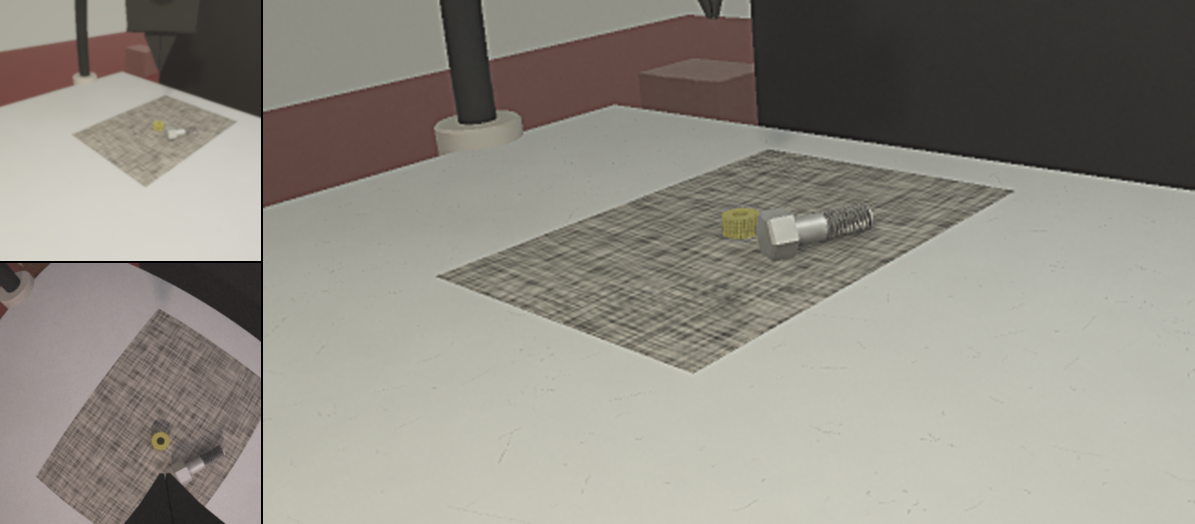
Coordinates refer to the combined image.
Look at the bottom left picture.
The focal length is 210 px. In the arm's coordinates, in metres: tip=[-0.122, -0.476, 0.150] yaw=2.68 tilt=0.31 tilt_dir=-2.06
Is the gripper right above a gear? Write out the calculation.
Gear: pixel (165, 442)
Spot straight below the gripper: (157, 453)
Gap right in the image ~ 0.012 m
Gap up in the image ~ 0.018 m
Image right, in the arm's axes = (cos(yaw), sin(yaw)) = (cos(2.68), sin(2.68)) = (-0.895, 0.445)
Image up, in the arm's axes = (-sin(yaw), cos(yaw)) = (-0.445, -0.895)
Move = gap right * image right + gap up * image up = 0.012 * (-0.895, 0.445) + 0.018 * (-0.445, -0.895) = (-0.019, -0.011) m
Target = tip + move = (-0.122, -0.476) + (-0.019, -0.011) = (-0.141, -0.487) m
Length of the move = sqrt((-0.019)**2 + (-0.011)**2) = 0.022 m
Lined up (within 0.02 m)? 0.022 >= 0.02, so no
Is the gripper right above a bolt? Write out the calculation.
Bolt: pixel (196, 464)
Spot straight below the gripper: (157, 453)
Gap right in the image ~ 0.055 m
Gap up in the image ~ -0.015 m
Image right, in the arm's axes = (cos(yaw), sin(yaw)) = (cos(2.68), sin(2.68)) = (-0.895, 0.445)
Image up, in the arm's axes = (-sin(yaw), cos(yaw)) = (-0.445, -0.895)
Move = gap right * image right + gap up * image up = 0.055 * (-0.895, 0.445) + (-0.015) * (-0.445, -0.895) = (-0.043, 0.038) m
Target = tip + move = (-0.122, -0.476) + (-0.043, 0.038) = (-0.165, -0.438) m
Length of the move = sqrt((-0.043)**2 + 0.038**2) = 0.057 m
Lined up (within 0.02 m)? 0.057 >= 0.02, so no
